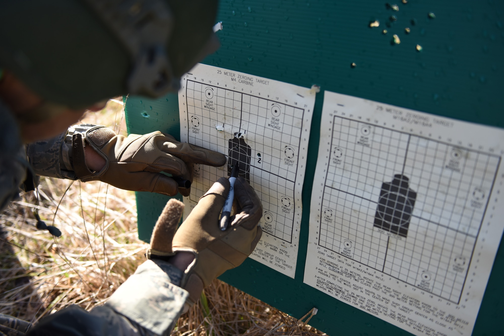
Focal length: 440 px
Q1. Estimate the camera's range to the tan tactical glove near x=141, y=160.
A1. approx. 57.1 cm

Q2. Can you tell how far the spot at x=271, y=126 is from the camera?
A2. approx. 51.0 cm

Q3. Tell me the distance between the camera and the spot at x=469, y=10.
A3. approx. 38.2 cm

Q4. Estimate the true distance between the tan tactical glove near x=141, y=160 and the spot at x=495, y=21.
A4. approx. 41.7 cm

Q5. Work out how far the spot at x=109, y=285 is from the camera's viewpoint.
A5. approx. 78.7 cm

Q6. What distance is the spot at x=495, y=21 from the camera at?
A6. approx. 37.4 cm

